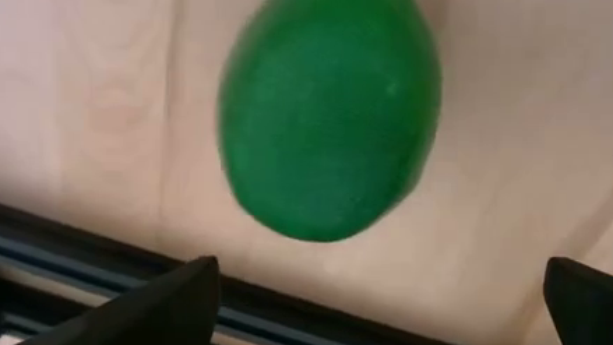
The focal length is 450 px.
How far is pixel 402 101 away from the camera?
11.6cm

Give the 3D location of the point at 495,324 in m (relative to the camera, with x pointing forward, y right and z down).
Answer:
(0.204, 0.090, 0.072)

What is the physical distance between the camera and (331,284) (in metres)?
0.21

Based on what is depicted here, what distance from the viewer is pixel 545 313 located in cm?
19.5

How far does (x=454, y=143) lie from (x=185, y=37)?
0.357 ft

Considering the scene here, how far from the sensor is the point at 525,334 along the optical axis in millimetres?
202

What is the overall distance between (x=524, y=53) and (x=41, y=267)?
0.756ft

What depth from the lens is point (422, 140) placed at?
0.12m

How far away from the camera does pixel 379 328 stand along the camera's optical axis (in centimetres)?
21.6

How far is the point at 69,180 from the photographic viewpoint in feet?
0.72

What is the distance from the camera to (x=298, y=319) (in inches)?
8.49

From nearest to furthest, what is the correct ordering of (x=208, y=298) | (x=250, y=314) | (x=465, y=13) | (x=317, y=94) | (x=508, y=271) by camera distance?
(x=208, y=298) → (x=317, y=94) → (x=465, y=13) → (x=508, y=271) → (x=250, y=314)

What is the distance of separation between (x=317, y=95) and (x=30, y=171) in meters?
0.17

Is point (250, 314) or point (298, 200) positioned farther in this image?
point (250, 314)

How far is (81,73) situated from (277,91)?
0.12 metres

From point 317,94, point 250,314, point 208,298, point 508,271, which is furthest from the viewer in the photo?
point 250,314

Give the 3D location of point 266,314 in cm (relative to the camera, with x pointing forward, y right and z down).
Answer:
(21.5, -1.9, 6.8)

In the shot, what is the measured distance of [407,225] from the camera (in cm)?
19.1

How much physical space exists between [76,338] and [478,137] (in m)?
0.14

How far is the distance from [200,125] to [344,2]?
96 millimetres

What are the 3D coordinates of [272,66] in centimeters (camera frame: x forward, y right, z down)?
(11.8, -0.8, -2.7)

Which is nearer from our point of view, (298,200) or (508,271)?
(298,200)

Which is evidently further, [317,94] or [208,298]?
[317,94]
